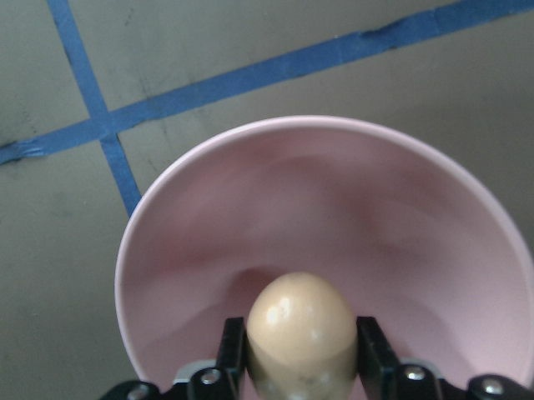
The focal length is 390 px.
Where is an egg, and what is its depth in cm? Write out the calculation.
Pixel: (301, 322)
Endpoints: (247, 336), (356, 336)
Size in the image = 356 - 247 = 109 px
True size ~ 3.9 cm
Depth = focal length * true size / size in the image = 390 * 3.9 / 109 = 14.0 cm
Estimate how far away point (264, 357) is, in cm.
13.4
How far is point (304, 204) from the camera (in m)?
0.162
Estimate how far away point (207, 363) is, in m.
0.125
